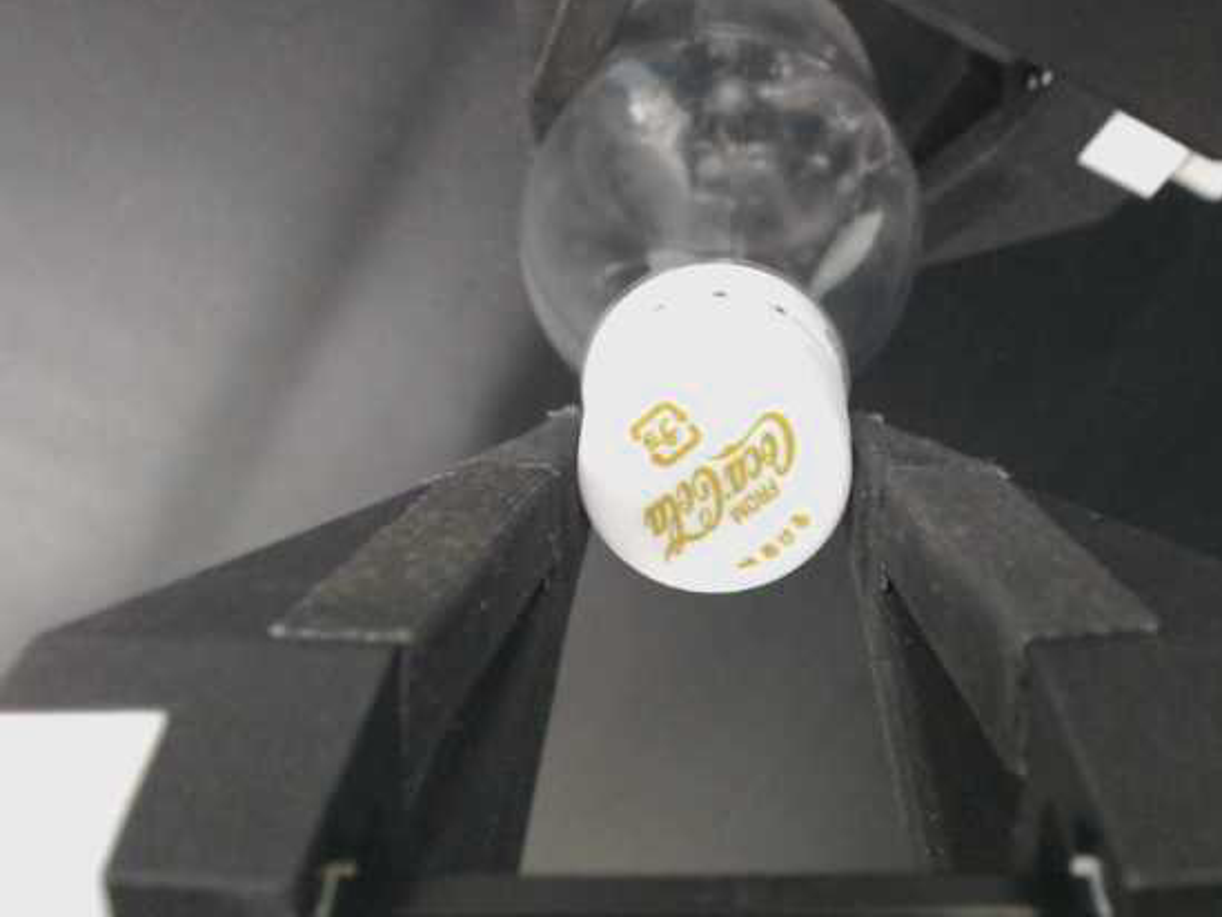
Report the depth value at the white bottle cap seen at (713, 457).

Close to 15.0 cm.

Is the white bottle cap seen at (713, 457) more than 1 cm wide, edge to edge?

yes

